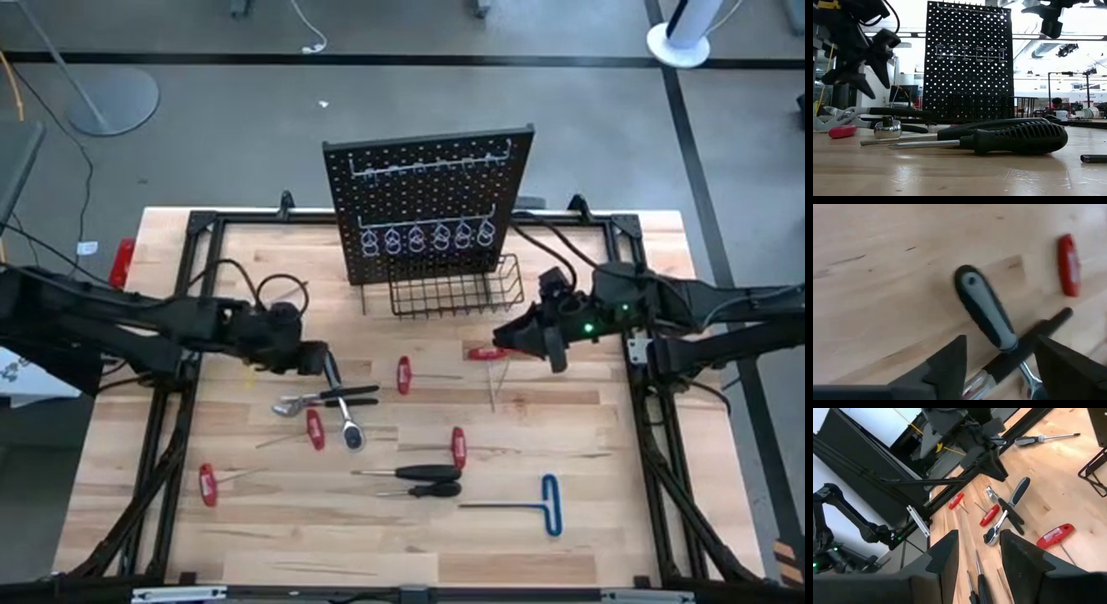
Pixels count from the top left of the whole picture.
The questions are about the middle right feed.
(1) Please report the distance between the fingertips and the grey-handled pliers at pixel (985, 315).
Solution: around 4.1 cm
